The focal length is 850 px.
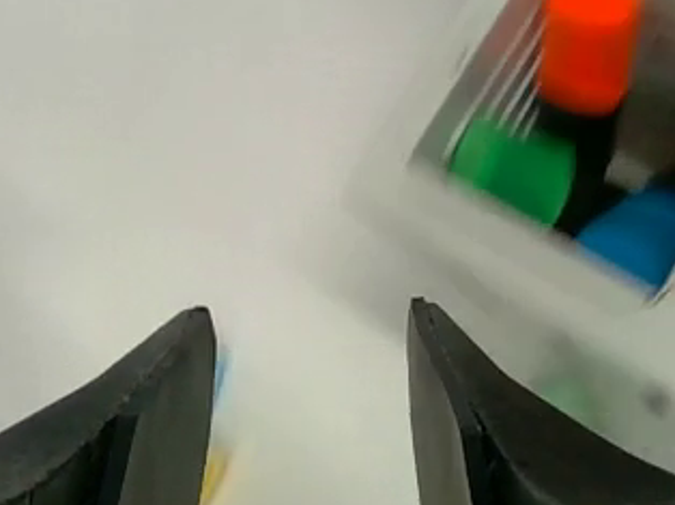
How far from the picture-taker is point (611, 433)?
0.313 meters

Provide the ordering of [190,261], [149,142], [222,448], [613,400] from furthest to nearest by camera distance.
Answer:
[149,142] → [190,261] → [222,448] → [613,400]

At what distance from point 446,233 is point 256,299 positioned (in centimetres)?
17.4

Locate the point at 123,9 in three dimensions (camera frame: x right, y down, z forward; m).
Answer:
(-0.118, -0.134, 0.461)

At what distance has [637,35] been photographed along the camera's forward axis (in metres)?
0.240

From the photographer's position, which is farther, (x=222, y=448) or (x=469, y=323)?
(x=222, y=448)

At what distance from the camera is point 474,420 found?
9.3 centimetres

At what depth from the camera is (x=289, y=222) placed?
0.388 m

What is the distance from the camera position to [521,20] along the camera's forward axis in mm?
239

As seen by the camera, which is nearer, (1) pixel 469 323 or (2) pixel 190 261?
(1) pixel 469 323

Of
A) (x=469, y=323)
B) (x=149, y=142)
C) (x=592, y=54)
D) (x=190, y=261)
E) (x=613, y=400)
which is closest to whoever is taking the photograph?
(x=592, y=54)

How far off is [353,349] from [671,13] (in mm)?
189

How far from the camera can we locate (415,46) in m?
0.389

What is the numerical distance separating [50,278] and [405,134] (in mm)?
257

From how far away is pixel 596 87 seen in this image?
0.247 metres

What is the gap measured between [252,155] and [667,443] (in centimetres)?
21.9

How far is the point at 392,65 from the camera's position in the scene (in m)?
0.391

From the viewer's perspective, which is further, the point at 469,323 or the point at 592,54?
the point at 469,323

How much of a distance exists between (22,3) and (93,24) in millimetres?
59

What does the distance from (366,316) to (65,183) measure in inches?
7.25

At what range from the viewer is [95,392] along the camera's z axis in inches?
4.12

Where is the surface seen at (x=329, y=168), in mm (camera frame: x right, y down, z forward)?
(-4, -39, 387)

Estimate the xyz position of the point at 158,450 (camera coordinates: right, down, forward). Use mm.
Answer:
(-21, 23, 102)
